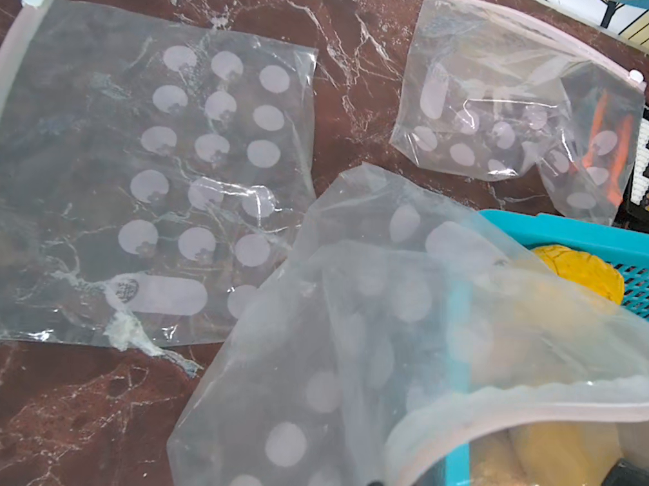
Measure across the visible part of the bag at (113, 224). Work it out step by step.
Real span: about 25.6 cm
Opposite edges: (88, 343), (157, 18)
Span in the image = sqrt((157 - 88)^2 + (343 - 18)^2) = 332 px
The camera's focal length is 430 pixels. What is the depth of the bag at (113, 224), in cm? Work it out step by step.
Depth = focal length * real span / span in the image = 430 * 25.6 / 332 = 33.2 cm
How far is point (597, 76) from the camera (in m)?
0.46
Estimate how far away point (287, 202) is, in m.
0.34
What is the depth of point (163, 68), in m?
0.36
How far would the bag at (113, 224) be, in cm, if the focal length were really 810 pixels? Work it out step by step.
Depth = focal length * real span / span in the image = 810 * 25.6 / 332 = 62.5 cm
